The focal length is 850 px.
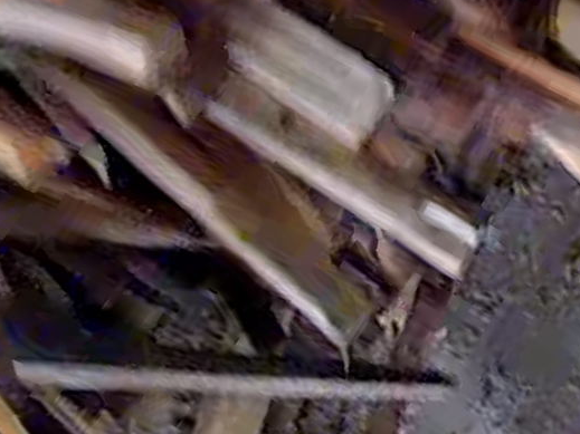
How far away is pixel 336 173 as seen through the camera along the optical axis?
276 mm

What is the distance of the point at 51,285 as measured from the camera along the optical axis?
0.38 meters

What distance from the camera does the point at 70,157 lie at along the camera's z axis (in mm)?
228

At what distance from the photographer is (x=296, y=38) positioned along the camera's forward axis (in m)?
0.28

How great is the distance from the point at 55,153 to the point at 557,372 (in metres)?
0.46

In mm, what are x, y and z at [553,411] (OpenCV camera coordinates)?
(181, 133, 581)

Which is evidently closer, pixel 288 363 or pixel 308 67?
pixel 308 67

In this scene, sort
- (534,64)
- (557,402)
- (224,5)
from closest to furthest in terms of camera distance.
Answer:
(224,5) < (534,64) < (557,402)

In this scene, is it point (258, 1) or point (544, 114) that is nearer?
point (258, 1)

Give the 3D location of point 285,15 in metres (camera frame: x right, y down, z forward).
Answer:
(-0.002, -0.066, 0.276)

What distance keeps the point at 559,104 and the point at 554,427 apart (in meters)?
0.31

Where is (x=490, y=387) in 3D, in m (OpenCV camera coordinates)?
(0.140, 0.119, 0.593)

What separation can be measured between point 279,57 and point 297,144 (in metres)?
0.03

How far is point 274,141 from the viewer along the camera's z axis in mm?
276

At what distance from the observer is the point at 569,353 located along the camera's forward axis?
59.6cm

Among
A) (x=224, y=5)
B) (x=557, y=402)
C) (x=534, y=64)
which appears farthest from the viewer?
(x=557, y=402)

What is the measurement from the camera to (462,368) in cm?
60.0

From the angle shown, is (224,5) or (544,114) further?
(544,114)

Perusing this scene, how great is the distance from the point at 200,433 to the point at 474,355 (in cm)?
19.6

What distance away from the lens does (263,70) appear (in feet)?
0.90

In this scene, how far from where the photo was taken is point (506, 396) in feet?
1.94

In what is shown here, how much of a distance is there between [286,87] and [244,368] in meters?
0.14

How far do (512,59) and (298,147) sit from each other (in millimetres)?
121
